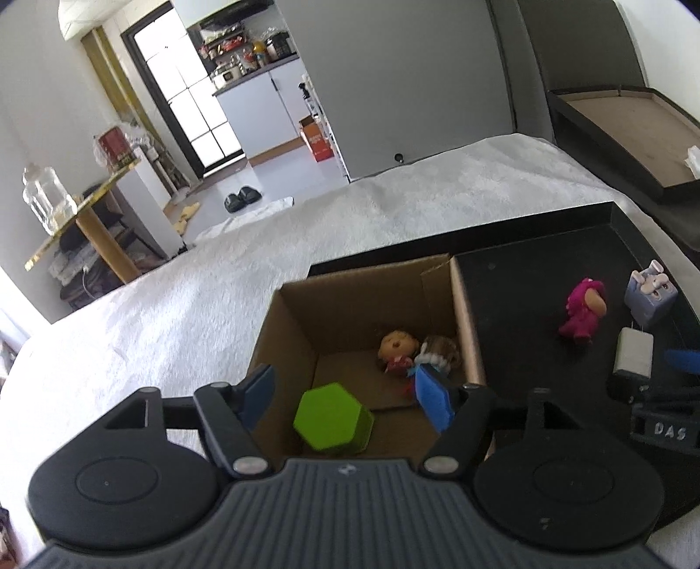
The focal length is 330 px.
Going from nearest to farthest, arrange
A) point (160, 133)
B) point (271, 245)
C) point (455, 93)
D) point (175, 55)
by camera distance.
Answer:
point (271, 245) → point (455, 93) → point (175, 55) → point (160, 133)

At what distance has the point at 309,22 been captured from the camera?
970 mm

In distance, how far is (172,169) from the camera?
258.0 cm

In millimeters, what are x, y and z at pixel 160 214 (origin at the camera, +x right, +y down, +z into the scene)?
(-1062, -441, 1611)

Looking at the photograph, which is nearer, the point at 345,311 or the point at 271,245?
the point at 345,311

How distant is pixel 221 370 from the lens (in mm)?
361

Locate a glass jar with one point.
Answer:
[43, 201]

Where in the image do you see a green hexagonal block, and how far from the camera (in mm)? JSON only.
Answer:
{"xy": [332, 423], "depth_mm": 209}

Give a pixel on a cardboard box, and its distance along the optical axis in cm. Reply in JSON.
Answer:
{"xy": [464, 307], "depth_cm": 19.3}

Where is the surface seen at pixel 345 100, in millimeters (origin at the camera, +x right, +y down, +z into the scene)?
(0, -823, 1227)

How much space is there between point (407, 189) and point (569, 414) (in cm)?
48.1

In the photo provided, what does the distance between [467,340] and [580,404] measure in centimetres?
12.6

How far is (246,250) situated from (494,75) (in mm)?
1389

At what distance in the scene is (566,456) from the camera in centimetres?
5.3

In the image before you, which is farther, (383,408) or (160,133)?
(160,133)

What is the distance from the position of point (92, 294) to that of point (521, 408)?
5.162ft

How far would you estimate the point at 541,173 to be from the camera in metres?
0.402

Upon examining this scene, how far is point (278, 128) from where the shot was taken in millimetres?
2264

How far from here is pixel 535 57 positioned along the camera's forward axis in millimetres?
454

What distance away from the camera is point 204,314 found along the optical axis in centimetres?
46.6
